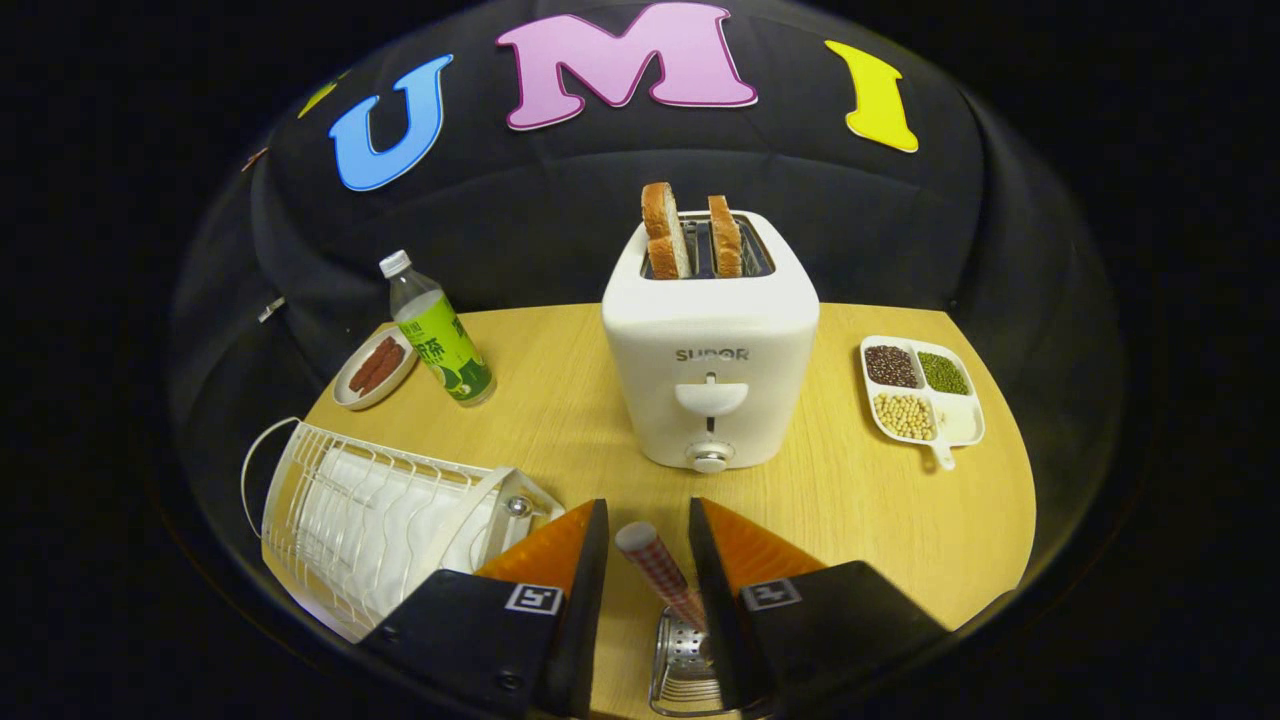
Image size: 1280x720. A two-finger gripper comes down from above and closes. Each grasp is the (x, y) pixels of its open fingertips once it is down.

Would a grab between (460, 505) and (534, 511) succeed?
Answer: Yes

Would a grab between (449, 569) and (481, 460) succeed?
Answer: No

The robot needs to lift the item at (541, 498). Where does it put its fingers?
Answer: [[472, 578], [508, 464]]

